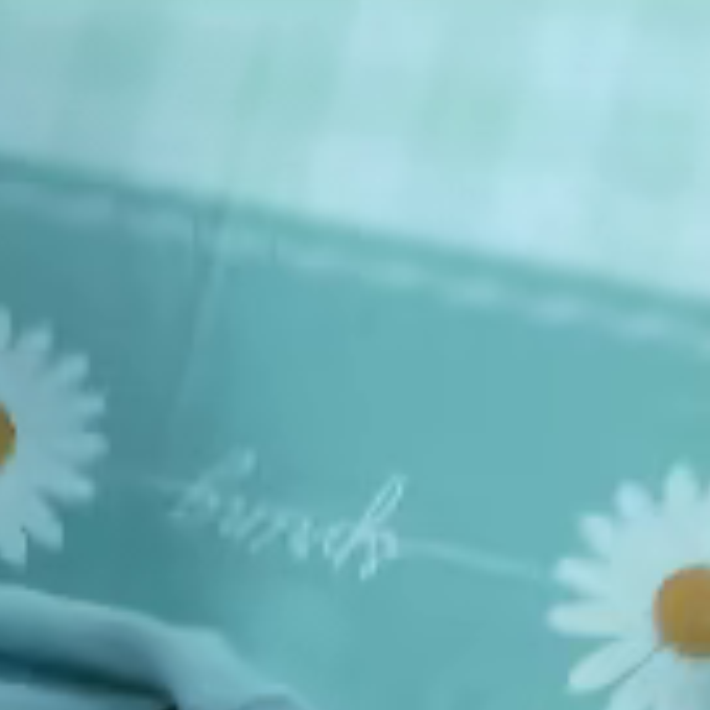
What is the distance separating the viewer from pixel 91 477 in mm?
515

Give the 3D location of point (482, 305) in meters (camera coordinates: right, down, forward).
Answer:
(0.055, -0.021, 0.536)

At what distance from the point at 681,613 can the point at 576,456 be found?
77mm

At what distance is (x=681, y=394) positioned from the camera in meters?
0.53

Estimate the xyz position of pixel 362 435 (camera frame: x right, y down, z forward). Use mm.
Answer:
(3, 35, 522)

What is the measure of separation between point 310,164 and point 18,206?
133mm

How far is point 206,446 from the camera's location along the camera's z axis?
0.52m

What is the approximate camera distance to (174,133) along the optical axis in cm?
55.4

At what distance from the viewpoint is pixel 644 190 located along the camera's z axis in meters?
0.55

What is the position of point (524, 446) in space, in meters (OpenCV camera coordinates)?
(0.072, 0.039, 0.523)

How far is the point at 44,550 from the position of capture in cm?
50.8

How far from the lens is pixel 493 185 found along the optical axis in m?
0.55

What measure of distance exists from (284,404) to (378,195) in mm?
103

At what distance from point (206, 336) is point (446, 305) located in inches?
4.15

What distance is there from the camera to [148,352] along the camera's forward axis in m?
0.53

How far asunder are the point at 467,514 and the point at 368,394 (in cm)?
6.7

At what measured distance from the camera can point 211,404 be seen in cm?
52.4

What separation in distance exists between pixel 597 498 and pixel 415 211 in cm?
14.8
